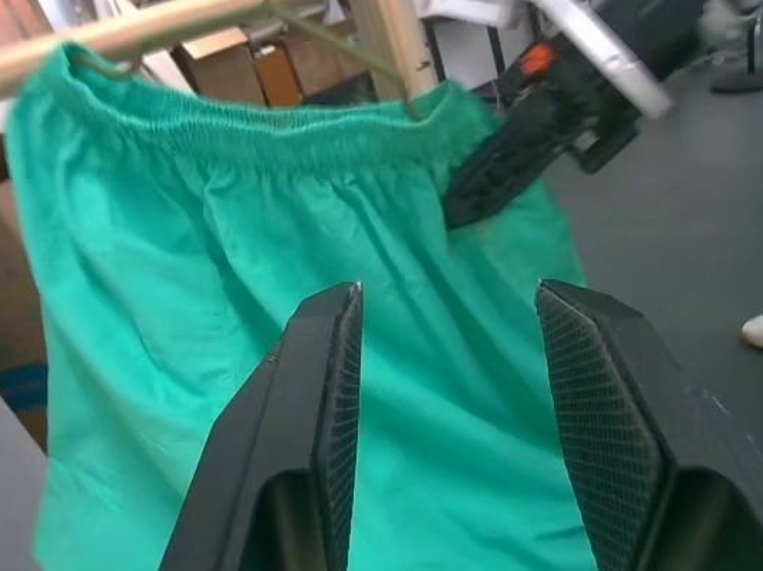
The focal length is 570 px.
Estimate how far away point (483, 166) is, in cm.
25.9
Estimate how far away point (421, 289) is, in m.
0.282
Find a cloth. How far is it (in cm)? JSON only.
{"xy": [183, 218], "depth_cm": 26.5}
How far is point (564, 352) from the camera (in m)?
0.087
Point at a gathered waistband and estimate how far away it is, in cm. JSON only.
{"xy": [305, 139], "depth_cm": 25.8}
